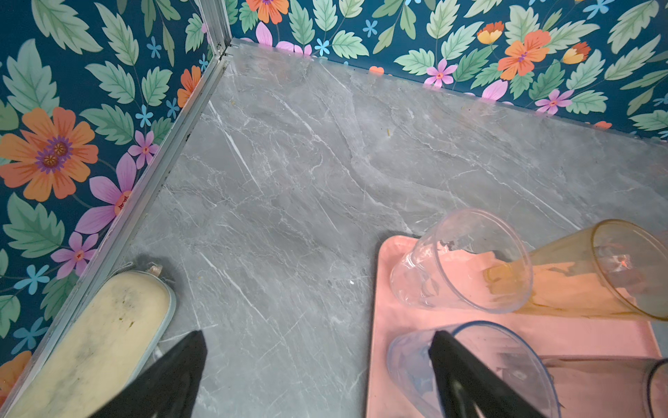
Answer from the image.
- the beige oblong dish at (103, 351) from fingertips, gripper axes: left: 20.8 cm, down: 12.4 cm, forward: 7.9 cm
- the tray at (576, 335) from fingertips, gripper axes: right: 34.2 cm, down: 19.5 cm, forward: 14.7 cm
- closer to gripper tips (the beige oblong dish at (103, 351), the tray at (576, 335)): the beige oblong dish
